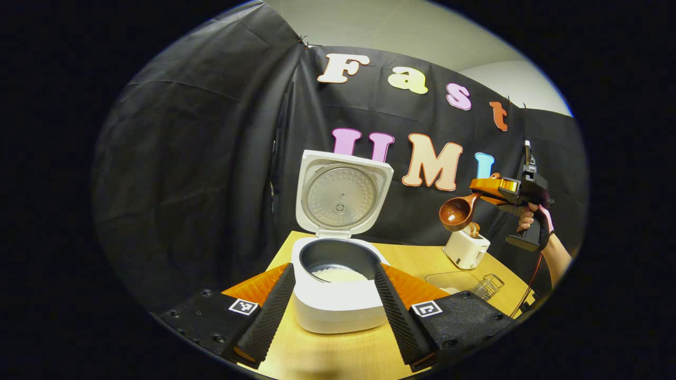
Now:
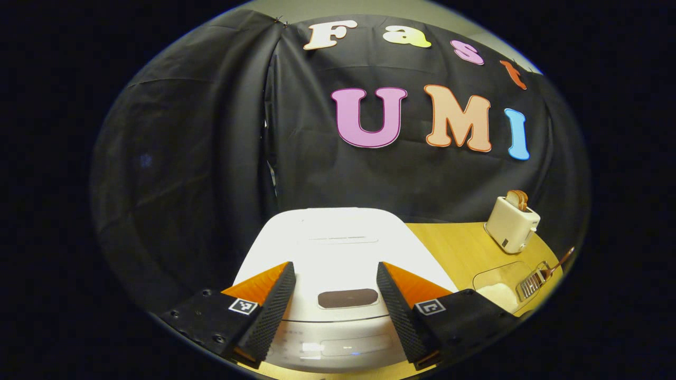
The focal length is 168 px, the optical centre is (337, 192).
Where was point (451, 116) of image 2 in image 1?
[426, 161]
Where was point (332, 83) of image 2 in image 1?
[336, 120]
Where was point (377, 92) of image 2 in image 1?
[370, 135]
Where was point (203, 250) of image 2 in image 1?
[209, 253]
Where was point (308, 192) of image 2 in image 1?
hidden
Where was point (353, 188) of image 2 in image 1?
hidden
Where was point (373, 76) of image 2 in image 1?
[370, 119]
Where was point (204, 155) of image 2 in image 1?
[224, 171]
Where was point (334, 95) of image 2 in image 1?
[334, 132]
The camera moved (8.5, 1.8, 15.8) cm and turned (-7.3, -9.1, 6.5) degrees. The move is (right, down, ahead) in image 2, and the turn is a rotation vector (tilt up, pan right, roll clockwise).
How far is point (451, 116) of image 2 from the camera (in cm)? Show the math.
Match in image 1: (426, 161)
Lens distortion: too large to triangulate
Depth ~ 49.2 cm
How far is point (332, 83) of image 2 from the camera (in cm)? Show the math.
Match in image 1: (336, 120)
Lens distortion: too large to triangulate
Depth ~ 59.7 cm
